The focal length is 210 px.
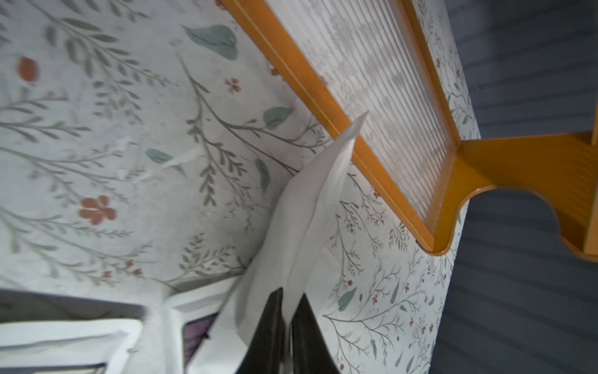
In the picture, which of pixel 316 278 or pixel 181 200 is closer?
pixel 181 200

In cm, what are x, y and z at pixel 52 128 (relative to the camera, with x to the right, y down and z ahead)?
(-10.7, -2.3, 9.4)

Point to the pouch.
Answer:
(307, 210)

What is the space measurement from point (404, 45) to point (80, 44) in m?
0.311

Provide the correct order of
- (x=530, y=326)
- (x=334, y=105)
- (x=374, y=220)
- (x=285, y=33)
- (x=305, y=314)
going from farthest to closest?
(x=530, y=326) > (x=374, y=220) > (x=334, y=105) > (x=285, y=33) > (x=305, y=314)

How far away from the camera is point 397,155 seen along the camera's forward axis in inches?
10.65

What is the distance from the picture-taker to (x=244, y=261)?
15.3 cm

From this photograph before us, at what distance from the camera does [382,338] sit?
0.276m

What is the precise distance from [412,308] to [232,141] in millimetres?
357

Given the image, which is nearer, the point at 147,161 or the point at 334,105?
the point at 147,161

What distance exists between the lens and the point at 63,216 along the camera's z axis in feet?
0.321

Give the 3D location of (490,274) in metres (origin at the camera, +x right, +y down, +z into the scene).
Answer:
(0.444, 0.187, 0.462)

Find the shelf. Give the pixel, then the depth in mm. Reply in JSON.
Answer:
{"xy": [324, 97], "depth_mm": 175}

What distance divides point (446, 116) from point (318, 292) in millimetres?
334

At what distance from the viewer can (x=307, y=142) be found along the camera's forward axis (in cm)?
18.4

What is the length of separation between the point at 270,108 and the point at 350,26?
12.7 cm

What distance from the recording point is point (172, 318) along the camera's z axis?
0.414ft

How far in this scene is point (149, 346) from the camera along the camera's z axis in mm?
120

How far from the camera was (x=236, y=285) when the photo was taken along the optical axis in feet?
0.495
